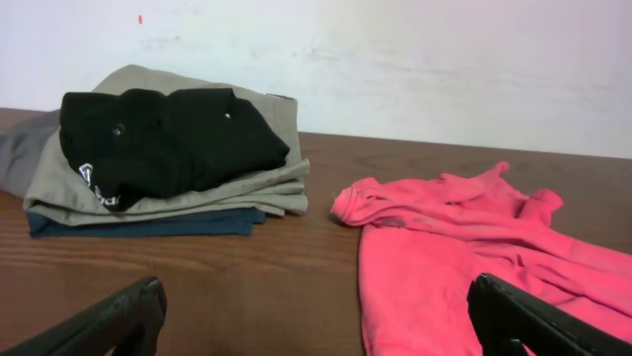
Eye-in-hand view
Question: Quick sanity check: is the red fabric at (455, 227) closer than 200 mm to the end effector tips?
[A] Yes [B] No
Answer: B

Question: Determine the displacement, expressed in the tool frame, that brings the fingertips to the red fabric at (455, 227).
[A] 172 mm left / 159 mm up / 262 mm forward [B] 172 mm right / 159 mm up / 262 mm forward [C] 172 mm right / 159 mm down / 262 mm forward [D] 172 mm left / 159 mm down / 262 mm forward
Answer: C

